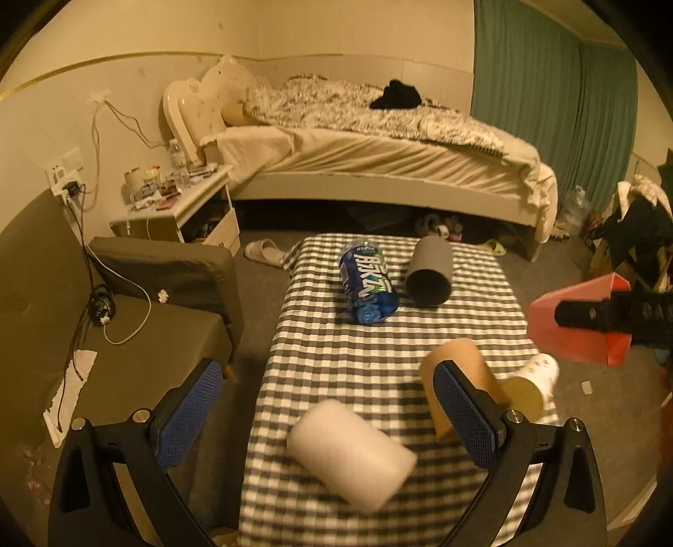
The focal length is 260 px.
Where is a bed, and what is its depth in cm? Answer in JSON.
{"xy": [379, 143], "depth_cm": 99.9}
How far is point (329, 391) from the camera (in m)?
0.27
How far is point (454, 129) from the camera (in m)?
0.92
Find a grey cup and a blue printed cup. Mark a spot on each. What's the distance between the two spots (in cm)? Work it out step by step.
Grey cup: at (429, 272), depth ≈ 33.7 cm
Blue printed cup: at (368, 284), depth ≈ 30.7 cm
Offset in the image plane ≈ 9.3 cm
Depth offset = 33.7 - 30.7 = 3.0 cm
Distance = √(offset in the image plane² + depth offset²) = √(9.3² + 3.0²) = 9.8 cm
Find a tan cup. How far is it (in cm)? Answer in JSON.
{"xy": [471, 356], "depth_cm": 21.9}
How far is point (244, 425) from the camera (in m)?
0.67
